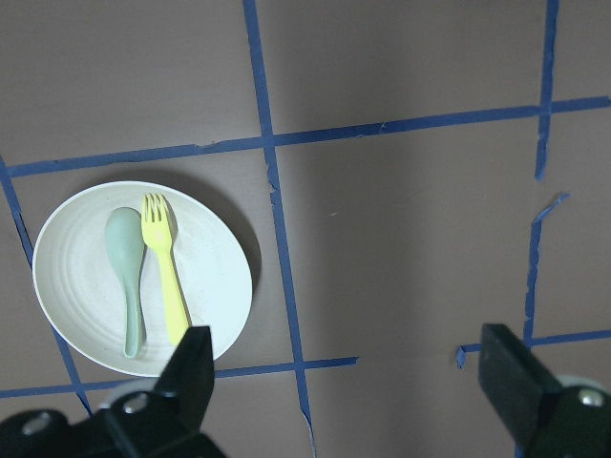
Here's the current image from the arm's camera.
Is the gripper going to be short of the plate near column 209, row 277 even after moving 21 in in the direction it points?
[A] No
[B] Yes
A

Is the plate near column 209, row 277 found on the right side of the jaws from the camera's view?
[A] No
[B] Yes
A

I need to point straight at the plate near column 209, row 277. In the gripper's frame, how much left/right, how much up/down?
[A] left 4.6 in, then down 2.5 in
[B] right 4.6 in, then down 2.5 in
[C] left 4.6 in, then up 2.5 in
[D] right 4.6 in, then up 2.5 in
A

